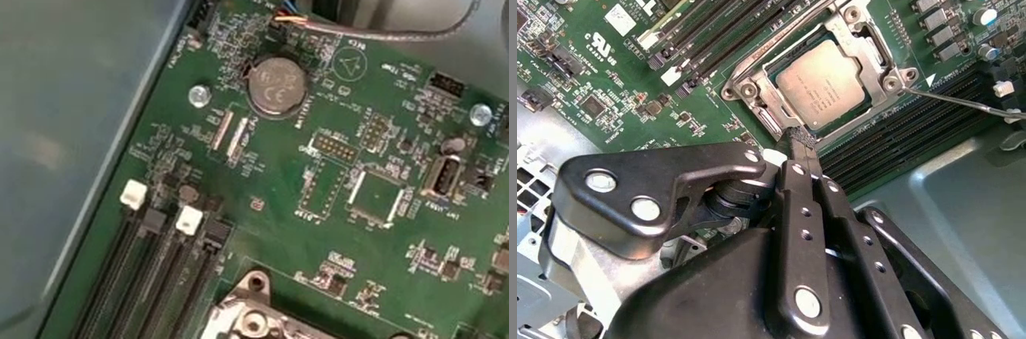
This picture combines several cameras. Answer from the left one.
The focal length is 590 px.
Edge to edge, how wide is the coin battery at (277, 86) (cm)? Something like 2.2 centimetres.
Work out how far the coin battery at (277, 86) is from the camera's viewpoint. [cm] The depth is 20.4 centimetres.
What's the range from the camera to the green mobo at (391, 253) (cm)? 20.8 centimetres from the camera.
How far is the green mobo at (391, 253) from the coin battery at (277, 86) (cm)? They're about 7.2 centimetres apart.
